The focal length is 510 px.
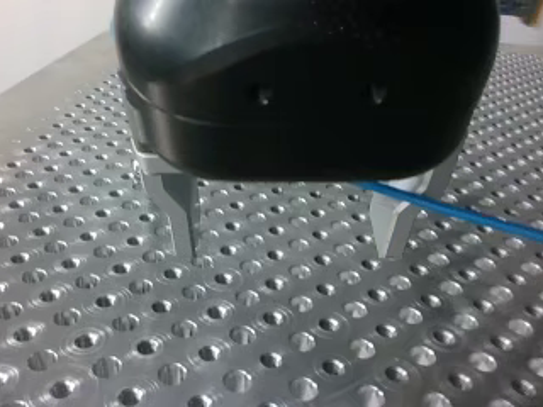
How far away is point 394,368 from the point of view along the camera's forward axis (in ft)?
0.551

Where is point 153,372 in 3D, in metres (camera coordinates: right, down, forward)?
(-0.036, 0.052, 0.156)

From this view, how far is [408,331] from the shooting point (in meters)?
0.184

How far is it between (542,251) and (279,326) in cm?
13.7

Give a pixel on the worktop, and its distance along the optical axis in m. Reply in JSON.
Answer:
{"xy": [55, 297], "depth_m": 0.182}

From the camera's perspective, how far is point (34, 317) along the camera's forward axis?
17.1 centimetres

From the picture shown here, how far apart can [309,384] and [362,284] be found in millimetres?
59

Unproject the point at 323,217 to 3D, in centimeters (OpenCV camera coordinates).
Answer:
(2.5, 0.7, 25.0)

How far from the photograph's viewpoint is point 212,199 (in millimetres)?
256

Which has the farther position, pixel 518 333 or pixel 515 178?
pixel 515 178

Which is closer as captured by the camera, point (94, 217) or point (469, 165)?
point (94, 217)

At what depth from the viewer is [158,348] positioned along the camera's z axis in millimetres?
165

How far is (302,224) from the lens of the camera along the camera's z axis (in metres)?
0.245

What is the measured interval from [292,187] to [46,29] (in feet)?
3.572

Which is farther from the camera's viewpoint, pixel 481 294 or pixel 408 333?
pixel 481 294

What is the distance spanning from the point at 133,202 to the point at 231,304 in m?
0.088

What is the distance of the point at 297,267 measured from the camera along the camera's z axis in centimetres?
21.3

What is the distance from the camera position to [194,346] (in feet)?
0.548
